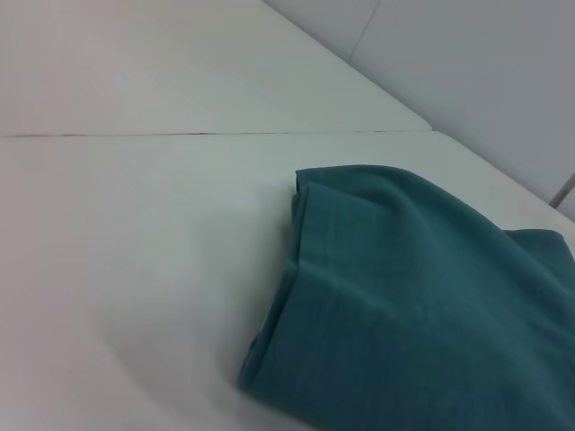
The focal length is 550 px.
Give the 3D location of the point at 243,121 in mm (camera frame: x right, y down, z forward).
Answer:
(-36, -90, 506)

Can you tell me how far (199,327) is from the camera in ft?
0.885

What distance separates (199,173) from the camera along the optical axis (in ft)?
1.290

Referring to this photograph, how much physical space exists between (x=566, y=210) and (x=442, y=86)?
0.245m

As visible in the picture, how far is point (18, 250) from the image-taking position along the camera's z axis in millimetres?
259

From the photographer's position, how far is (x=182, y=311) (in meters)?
0.274

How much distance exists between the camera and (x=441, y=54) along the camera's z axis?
2.638ft

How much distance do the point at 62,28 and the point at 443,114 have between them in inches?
21.36

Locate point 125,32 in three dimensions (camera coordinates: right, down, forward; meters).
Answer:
(-0.157, -0.188, 0.556)

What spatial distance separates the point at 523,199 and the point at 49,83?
56.9 centimetres

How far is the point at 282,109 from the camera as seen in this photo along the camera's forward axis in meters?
0.579

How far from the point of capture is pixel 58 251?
0.270m

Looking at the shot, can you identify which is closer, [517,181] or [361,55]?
[517,181]

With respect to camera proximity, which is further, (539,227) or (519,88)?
(519,88)

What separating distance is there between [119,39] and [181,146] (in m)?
0.189

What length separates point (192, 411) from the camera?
0.229m

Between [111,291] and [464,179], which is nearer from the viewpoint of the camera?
[111,291]
